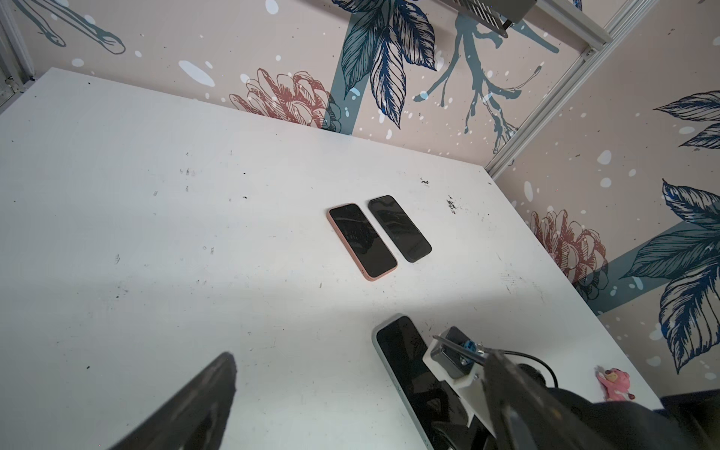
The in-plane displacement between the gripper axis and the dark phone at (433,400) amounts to 10.2 cm right and 26.1 cm down.
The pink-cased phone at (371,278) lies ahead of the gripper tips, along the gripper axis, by 27.0 cm.
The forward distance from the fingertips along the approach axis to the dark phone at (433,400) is 13.5 cm.
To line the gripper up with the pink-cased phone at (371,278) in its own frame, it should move 2.6 cm right and 18.0 cm down.
